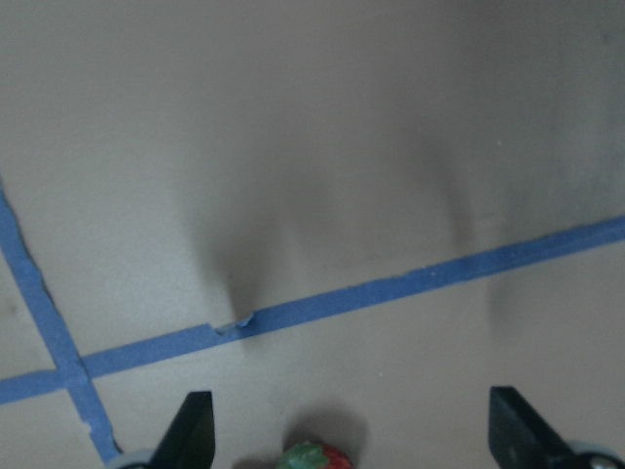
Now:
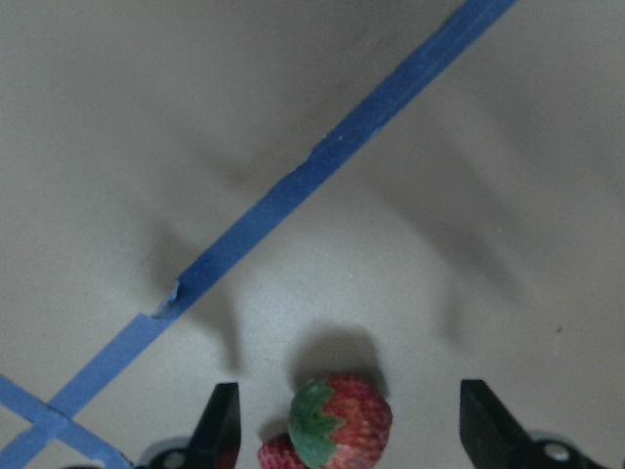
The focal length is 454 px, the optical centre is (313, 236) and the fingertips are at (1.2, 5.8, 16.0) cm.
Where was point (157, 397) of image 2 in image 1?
[173, 395]
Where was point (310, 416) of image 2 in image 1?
out of view
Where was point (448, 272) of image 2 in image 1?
[450, 405]
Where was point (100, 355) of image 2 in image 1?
[152, 340]
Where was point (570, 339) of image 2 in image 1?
out of view
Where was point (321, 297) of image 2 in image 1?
[349, 380]
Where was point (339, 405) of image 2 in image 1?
out of view
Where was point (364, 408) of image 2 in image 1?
out of view
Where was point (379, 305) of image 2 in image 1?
[387, 407]
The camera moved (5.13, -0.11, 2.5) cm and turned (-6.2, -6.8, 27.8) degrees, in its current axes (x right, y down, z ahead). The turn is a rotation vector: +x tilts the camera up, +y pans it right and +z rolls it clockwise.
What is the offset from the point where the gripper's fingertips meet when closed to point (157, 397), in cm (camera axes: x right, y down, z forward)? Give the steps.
Match in image 1: (173, 395)
Lens distortion: small
Without the rotation = (173, 395) rotated by (6.2, 6.8, -27.8) degrees = (305, 372)
Shift in x = 305 - 157 = 148 px
Pixels from centre = 305 - 313 = -8 px
Depth = (focal length * move right - pixels from centre * move ahead) / shift = (454 * 5.13 - (-8) * 2.5) / 148 = (2329.02 - (-20)) / 148 = 2349.02 / 148 = 15.9 cm
Right of the camera = (x - centre x) * depth / focal length = (157 - 313) * 15.9 / 454 = -5.5 cm
Down from the camera = (y - centre y) * depth / focal length = (397 - 236) * 15.9 / 454 = 5.6 cm
From the fingertips = (right, down, depth) - fingertips = (-5.5, 5.6, 15.9) - (1.2, 5.8, 16.0) = (-6.7, -0.2, -0.1) cm
Between the fingers? no
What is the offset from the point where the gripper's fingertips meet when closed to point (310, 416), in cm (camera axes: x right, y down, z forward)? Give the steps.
Match in image 1: out of view, so can't triangulate
Estimated depth: about 14.3 cm
Right of the camera = (x - centre x) * depth / focal length = (310 - 313) * 14.3 / 454 = -0.1 cm
Down from the camera = (y - centre y) * depth / focal length = (416 - 236) * 14.3 / 454 = 5.7 cm
From the fingertips = (right, down, depth) - fingertips = (-0.1, 5.7, 14.3) - (1.2, 5.8, 16.0) = (-1.3, -0.1, -1.7) cm
Between the fingers? yes
